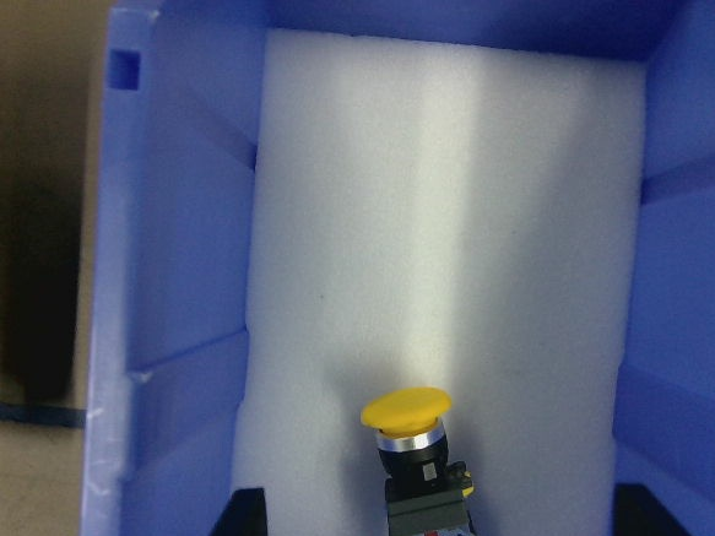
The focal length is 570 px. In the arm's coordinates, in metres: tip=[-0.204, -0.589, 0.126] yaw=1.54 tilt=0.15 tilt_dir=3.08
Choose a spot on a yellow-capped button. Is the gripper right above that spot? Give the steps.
Yellow-capped button: pixel (405, 413)
Spot straight below the gripper: (424, 441)
Error right in the image ≈ -0.007 m
Error up in the image ≈ 0.011 m
Image right, in the arm's axes = (cos(yaw), sin(yaw)) = (cos(1.54), sin(1.54)) = (0.031, 1.000)
Image up, in the arm's axes = (-sin(yaw), cos(yaw)) = (-1.000, 0.031)
Move = error right * image right + error up * image up = -0.007 * (0.031, 1.000) + 0.011 * (-1.000, 0.031) = (-0.011, -0.007) m
Goal = tip + move = (-0.204, -0.589) + (-0.011, -0.007) = (-0.215, -0.596) m
Distance to move = sqrt((-0.011)^2 + (-0.007)^2) = 0.013 m
Lined up (within 0.02 m)? 0.013 < 0.02, so yes
